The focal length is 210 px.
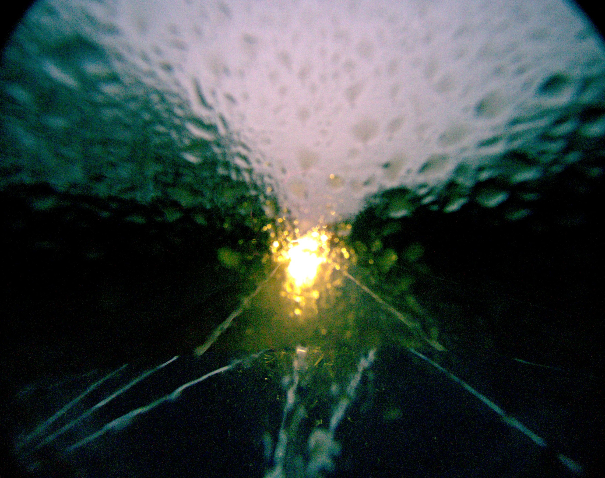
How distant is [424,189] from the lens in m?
26.4

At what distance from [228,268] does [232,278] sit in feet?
13.8

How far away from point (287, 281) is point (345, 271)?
11.4 feet

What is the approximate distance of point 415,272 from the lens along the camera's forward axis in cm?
1056

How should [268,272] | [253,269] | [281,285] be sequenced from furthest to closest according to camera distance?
[253,269] > [268,272] > [281,285]

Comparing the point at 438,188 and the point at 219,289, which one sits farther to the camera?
the point at 438,188

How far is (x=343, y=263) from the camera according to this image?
14197mm

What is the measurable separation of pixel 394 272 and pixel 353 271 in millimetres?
1930

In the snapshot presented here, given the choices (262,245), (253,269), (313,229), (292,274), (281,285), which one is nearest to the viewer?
(281,285)

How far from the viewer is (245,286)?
827 centimetres

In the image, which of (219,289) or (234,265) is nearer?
(219,289)

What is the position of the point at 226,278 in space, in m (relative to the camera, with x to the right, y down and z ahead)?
(-3.84, 1.83, 10.50)

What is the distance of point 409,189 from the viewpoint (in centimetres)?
2970

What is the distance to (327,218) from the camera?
7090 cm

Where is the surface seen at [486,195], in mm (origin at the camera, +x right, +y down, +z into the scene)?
(9200, -2285, 10721)

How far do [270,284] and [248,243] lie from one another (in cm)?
2845

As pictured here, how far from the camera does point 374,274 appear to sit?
9520 mm

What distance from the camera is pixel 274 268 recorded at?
13085 mm

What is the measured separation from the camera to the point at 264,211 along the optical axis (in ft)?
160

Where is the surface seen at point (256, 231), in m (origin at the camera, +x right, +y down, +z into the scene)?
(-9.36, -1.93, 42.18)

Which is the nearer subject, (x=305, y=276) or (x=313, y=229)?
(x=305, y=276)

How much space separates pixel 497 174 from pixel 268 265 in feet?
50.5

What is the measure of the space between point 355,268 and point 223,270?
827 centimetres
